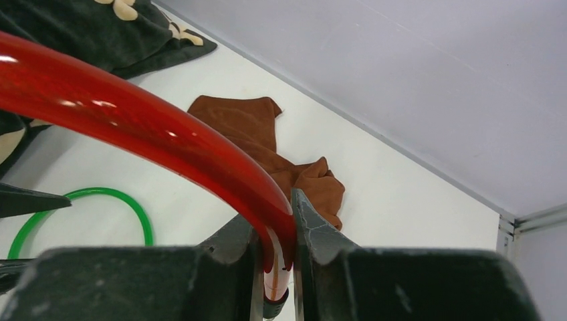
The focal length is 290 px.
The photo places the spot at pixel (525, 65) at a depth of 469 mm.
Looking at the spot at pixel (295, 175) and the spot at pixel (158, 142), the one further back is the spot at pixel (295, 175).
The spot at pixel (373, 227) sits 581 mm from the camera.
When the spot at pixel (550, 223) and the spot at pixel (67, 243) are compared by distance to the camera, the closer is the spot at pixel (67, 243).
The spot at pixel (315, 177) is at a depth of 503 mm.
